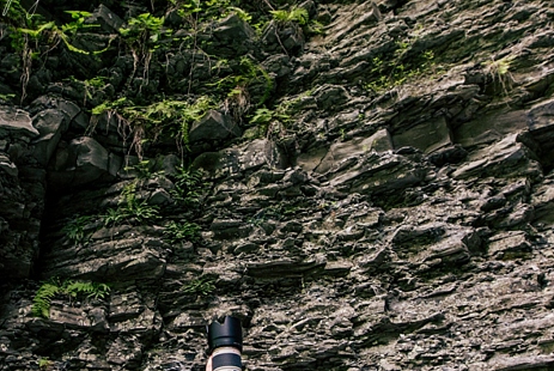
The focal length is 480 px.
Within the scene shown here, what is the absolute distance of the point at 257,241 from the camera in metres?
5.37

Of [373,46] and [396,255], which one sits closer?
[396,255]

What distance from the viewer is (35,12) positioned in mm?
6085

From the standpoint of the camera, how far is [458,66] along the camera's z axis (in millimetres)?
5785

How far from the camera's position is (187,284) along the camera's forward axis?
17.2 feet

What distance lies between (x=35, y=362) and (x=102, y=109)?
3165mm

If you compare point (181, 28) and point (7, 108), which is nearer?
point (7, 108)

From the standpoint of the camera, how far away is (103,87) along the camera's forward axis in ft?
20.4

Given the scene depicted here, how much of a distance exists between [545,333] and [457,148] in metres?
2.03

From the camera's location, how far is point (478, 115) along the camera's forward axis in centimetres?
553

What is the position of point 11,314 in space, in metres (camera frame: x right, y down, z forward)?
(-3.04, 1.46, 4.97)

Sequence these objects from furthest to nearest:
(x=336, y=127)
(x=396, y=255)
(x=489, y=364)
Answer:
(x=336, y=127)
(x=396, y=255)
(x=489, y=364)

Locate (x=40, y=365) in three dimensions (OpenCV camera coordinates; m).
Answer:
(-2.53, 1.92, 4.63)

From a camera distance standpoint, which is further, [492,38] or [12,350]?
[492,38]

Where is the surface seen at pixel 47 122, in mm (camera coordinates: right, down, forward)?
(-2853, -758, 5669)

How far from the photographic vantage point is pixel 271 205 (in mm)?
5591

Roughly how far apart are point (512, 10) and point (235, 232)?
12.6 ft

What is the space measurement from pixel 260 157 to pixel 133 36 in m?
2.51

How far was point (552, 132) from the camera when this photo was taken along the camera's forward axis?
16.8ft

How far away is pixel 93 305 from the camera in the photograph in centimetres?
511

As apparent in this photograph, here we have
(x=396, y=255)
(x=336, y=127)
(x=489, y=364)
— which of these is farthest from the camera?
(x=336, y=127)

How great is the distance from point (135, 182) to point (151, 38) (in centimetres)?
203

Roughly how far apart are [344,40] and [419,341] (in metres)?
3.91
